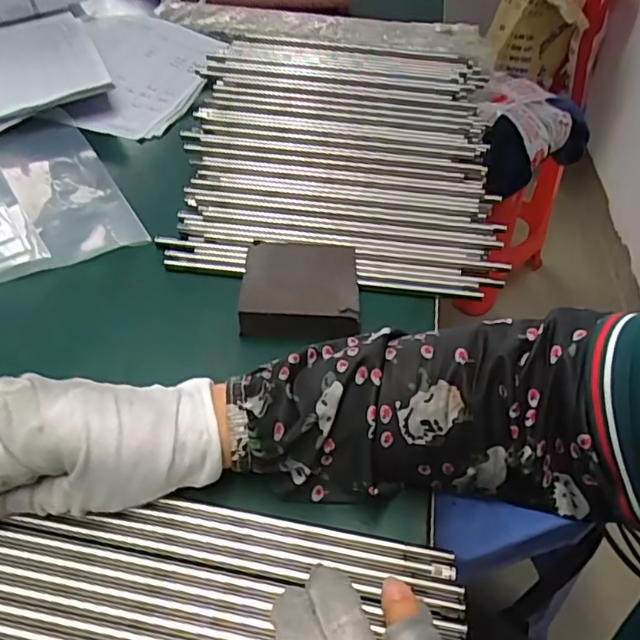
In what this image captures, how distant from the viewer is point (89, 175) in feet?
1.731

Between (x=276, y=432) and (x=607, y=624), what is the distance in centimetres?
118.1

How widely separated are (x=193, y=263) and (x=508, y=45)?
174.5 cm

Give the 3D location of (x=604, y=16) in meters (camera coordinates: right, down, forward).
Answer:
(0.892, -0.951, 1.813)

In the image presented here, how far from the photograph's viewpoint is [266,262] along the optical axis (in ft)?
1.312

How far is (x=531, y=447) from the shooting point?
0.924 feet

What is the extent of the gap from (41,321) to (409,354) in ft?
0.866

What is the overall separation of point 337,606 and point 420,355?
12.6 cm

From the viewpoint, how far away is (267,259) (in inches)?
15.82

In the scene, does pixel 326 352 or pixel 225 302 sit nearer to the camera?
pixel 326 352

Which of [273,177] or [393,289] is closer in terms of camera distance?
[393,289]

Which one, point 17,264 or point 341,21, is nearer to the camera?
point 17,264

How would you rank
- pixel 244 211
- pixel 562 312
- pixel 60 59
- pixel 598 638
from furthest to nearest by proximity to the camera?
1. pixel 598 638
2. pixel 60 59
3. pixel 244 211
4. pixel 562 312

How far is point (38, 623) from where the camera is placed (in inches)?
9.77

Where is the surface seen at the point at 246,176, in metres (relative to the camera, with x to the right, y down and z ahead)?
(-0.063, -0.123, 0.494)

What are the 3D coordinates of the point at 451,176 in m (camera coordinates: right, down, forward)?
(0.115, -0.125, 0.502)

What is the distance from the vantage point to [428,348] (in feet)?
0.959

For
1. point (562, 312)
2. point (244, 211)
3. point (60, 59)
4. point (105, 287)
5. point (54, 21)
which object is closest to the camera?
point (562, 312)

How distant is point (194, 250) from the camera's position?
452 mm

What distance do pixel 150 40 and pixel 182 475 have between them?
1.956 ft

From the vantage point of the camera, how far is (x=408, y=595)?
25.4cm

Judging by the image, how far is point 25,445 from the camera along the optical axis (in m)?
0.259

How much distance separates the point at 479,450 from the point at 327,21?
0.663m
